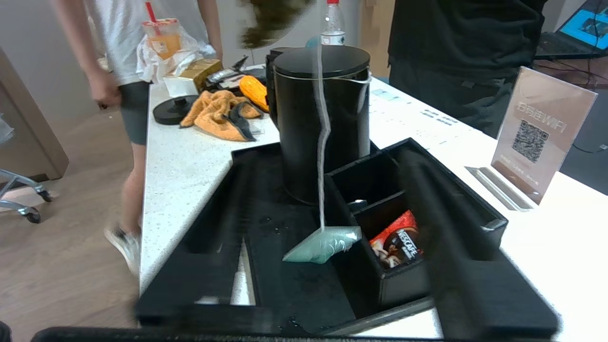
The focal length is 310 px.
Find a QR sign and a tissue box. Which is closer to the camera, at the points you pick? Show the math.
QR sign: pixel (533, 137), depth ≈ 38.6 cm
Tissue box: pixel (184, 83), depth ≈ 79.2 cm
Depths: 38.6 < 79.2
Closer to the camera: QR sign
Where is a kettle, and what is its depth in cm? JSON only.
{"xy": [345, 60], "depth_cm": 36.1}
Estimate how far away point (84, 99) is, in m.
3.018
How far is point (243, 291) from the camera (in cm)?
34.3
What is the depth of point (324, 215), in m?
0.387
